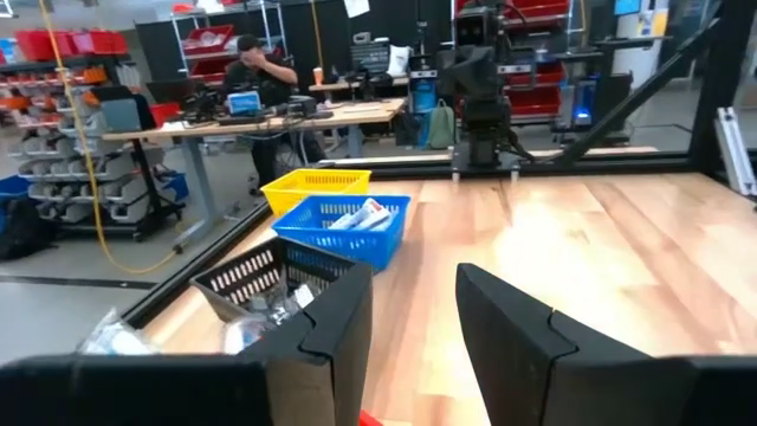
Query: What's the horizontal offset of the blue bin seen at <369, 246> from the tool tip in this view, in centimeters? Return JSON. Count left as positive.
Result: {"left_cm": 2.5}
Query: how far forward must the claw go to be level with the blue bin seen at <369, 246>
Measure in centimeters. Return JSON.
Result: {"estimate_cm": 30.6}
